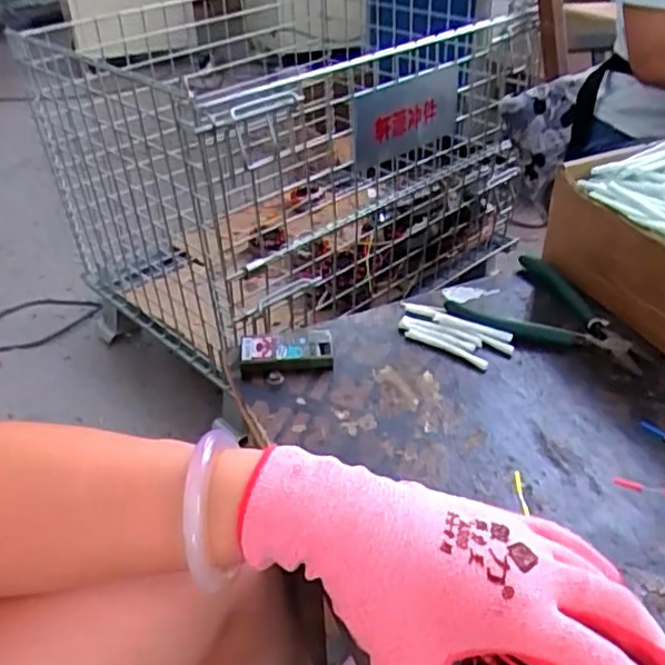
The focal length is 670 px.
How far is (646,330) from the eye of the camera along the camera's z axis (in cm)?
51.5

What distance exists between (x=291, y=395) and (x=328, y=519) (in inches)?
8.46

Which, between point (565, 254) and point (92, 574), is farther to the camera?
point (565, 254)

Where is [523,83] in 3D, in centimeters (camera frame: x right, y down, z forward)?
(36.3, -47.3, 127.0)

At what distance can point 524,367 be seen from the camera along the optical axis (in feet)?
1.592

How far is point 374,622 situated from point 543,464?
196 millimetres

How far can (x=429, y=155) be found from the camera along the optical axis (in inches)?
47.72

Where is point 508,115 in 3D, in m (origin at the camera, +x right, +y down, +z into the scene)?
(0.298, -0.368, 1.129)

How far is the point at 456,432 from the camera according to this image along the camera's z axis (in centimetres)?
43.7

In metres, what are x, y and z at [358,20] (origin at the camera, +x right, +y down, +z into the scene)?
(0.067, -0.801, 1.715)

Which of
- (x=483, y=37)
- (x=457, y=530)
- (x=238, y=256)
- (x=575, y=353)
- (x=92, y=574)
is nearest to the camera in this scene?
(x=457, y=530)

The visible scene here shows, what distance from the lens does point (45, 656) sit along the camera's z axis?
0.988ft

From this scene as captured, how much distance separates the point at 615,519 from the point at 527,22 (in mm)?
1028

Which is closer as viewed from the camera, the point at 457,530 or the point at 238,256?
the point at 457,530

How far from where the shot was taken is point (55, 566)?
29.1 cm

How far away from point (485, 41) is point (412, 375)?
35.42 inches

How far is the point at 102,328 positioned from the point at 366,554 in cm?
135.6

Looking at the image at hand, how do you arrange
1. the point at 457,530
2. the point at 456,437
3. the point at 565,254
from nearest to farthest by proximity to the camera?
the point at 457,530 → the point at 456,437 → the point at 565,254

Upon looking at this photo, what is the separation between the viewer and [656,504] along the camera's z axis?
386mm

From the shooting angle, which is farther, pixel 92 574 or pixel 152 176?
pixel 152 176

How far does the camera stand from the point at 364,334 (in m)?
0.519

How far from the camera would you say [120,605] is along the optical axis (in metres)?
0.308

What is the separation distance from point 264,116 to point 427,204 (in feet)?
1.404
